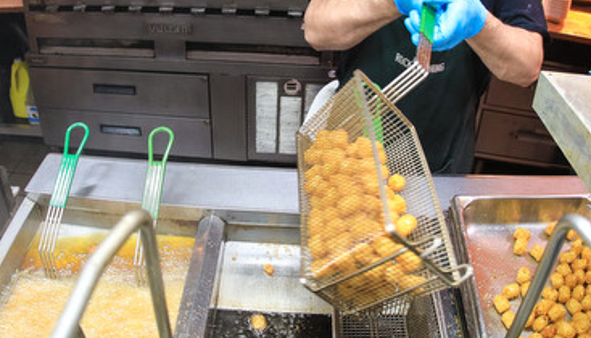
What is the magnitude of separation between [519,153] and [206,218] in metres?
2.66

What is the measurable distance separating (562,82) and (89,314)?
4.39 feet

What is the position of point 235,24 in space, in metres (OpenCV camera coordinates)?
(-0.34, -0.84, 3.68)

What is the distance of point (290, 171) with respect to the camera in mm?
2084

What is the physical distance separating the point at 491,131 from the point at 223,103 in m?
1.66

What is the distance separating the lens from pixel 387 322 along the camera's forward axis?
1680 mm

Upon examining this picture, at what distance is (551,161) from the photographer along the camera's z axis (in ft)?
13.0

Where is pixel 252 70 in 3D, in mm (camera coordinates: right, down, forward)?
(-258, -593, 3803)

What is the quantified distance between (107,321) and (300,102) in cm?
236

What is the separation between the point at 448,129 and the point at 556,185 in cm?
47

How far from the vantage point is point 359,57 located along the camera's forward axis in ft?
7.67

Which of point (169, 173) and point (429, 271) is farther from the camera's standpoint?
point (169, 173)

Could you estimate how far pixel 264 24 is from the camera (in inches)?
144

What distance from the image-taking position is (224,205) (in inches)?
75.5

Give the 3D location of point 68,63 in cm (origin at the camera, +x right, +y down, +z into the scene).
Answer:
(-139, -65, 393)

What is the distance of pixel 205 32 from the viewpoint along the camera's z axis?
3.72 meters

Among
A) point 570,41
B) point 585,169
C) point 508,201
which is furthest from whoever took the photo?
point 570,41

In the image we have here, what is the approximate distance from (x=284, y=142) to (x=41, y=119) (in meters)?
1.58

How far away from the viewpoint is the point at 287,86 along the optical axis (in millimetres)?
3840

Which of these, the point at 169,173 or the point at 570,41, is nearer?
the point at 169,173

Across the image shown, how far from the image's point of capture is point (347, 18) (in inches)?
79.1

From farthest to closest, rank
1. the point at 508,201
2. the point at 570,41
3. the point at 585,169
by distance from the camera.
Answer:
the point at 570,41, the point at 508,201, the point at 585,169
